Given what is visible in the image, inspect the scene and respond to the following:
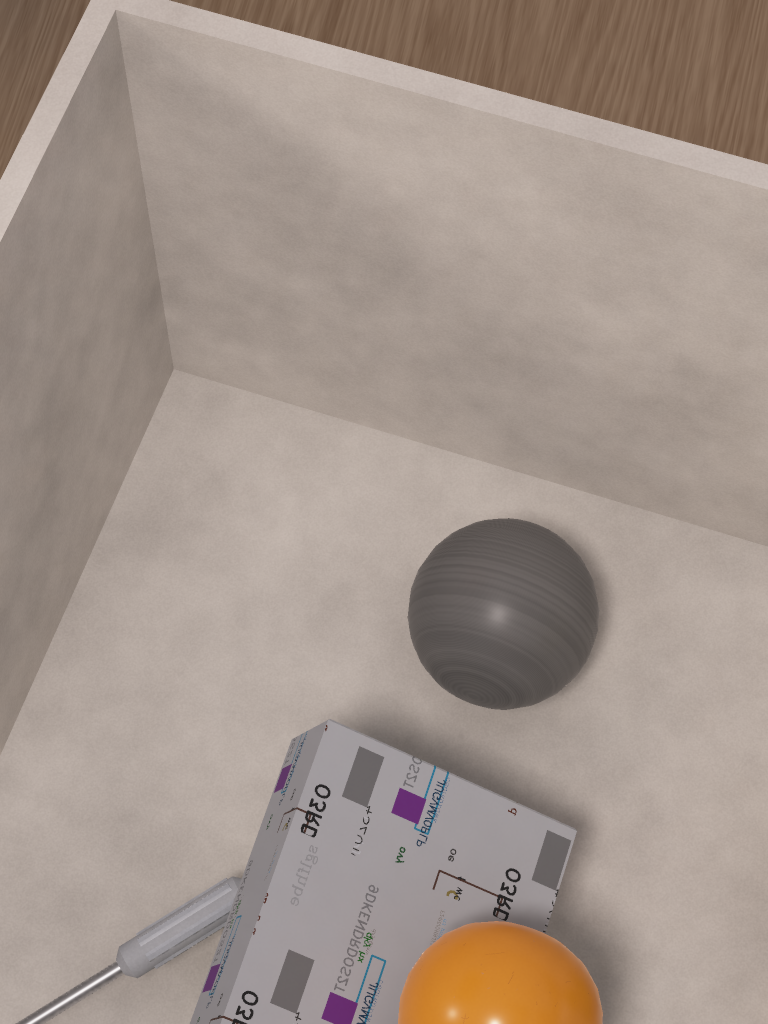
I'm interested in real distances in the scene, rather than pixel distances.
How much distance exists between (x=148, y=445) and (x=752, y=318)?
25.8 centimetres

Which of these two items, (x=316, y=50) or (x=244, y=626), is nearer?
(x=316, y=50)

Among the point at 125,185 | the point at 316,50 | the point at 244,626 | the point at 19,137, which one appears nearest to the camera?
the point at 316,50

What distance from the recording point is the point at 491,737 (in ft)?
3.110

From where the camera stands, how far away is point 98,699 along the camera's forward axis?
3.140 feet

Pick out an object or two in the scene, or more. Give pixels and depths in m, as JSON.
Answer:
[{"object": "screwdriver", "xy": [154, 945], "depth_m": 0.892}]

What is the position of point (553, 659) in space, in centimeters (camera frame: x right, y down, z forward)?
(5.8, 5.0, 90.8)

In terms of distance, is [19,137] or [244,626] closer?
[244,626]

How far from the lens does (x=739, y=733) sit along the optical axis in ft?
3.108

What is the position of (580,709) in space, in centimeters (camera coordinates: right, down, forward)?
(7.0, 7.0, 95.3)

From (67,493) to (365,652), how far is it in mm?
123

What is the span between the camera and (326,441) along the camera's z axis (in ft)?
3.298

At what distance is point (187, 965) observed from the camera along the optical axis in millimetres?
910

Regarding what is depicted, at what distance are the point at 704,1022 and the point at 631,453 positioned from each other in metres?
0.202

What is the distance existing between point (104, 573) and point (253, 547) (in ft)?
0.182

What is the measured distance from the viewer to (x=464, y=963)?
785mm

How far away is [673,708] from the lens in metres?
0.952

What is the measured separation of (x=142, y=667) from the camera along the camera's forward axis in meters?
0.963
